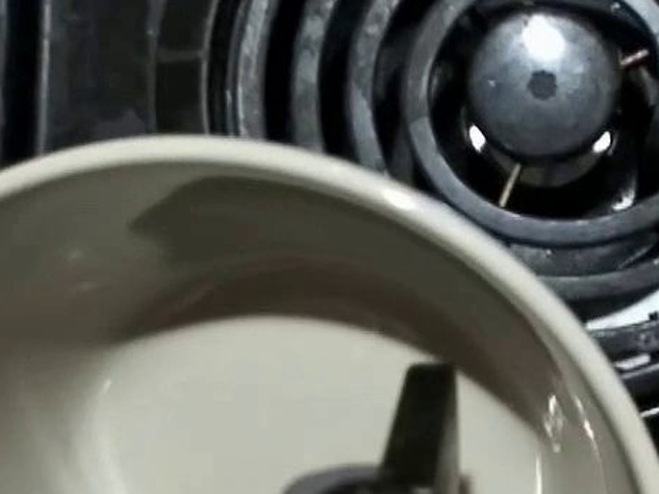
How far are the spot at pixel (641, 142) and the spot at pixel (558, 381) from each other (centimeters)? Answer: 8.2 centimeters
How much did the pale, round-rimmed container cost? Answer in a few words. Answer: Can't tell from the photo.
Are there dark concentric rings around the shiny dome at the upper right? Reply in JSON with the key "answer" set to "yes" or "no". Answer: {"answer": "yes"}
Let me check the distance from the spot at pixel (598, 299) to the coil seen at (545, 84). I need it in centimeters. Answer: 5.3 centimeters
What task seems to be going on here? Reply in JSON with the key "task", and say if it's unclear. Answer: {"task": "unclear; possibly handling a container, or something in it, at a stove"}
